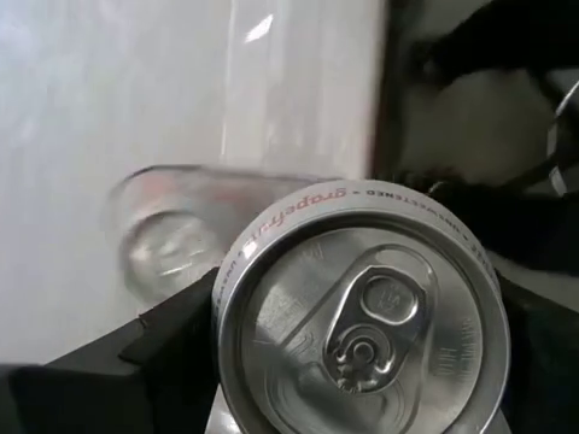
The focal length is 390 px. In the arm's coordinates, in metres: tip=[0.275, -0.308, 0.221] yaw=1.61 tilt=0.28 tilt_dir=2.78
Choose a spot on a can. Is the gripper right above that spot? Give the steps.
Can: at (361, 326)
Spot straight below the gripper: (356, 288)
Error right in the image: about -0.004 m
Error up in the image: about -0.001 m
Image right, in the arm's axes = (cos(yaw), sin(yaw)) = (cos(1.61), sin(1.61)) = (-0.039, 0.999)
Image up, in the arm's axes = (-sin(yaw), cos(yaw)) = (-0.999, -0.039)
Move = error right * image right + error up * image up = -0.004 * (-0.039, 0.999) + (-0.001) * (-0.999, -0.039) = (0.001, -0.004) m
New position = tip + move = (0.275, -0.308) + (0.001, -0.004) = (0.276, -0.312) m
Length of the move = sqrt(0.001^2 + (-0.004)^2) = 0.004 m
Lined up (within 0.02 m)? 0.004 < 0.02, so yes
